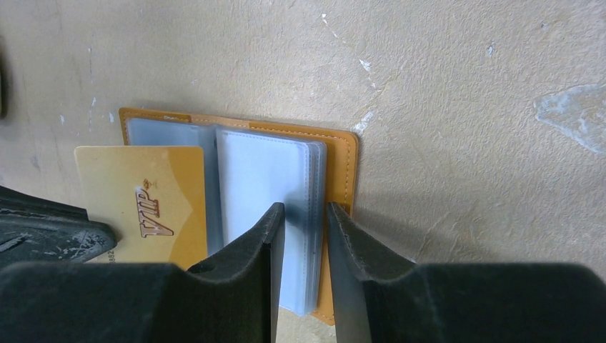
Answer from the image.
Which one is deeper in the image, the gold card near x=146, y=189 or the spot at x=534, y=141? Farther: the gold card near x=146, y=189
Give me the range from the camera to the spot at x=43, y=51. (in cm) Close to 24.3 centimeters.
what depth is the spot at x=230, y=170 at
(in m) Estimated at 0.166 meters.
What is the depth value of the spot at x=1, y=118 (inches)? 12.3 inches, roughly.
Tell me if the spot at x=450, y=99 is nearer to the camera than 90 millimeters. No.
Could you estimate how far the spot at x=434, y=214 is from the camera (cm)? 13.2 centimeters or so.
